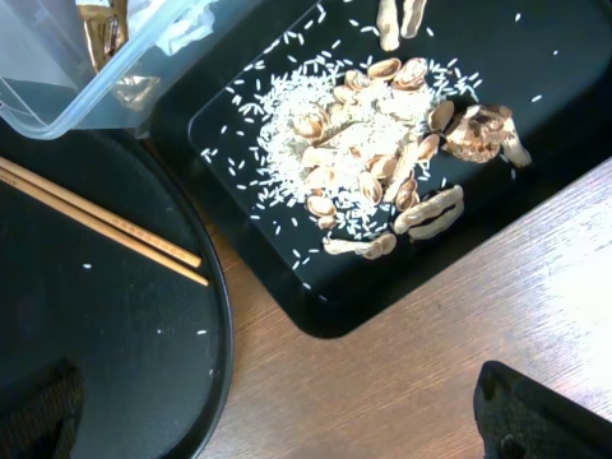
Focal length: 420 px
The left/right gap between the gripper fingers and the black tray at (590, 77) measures 187 millimeters right.
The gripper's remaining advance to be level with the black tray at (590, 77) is 190 millimeters.
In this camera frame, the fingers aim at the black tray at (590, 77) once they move up.
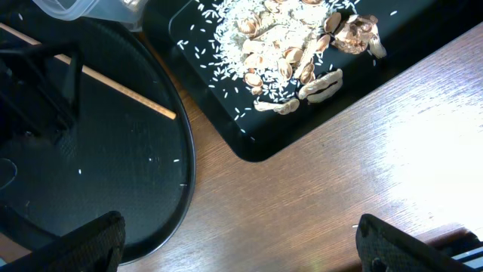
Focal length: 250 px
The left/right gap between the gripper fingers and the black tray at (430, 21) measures 180 millimeters right.
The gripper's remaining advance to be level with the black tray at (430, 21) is 184 millimeters.
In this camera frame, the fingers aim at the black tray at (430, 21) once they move up.
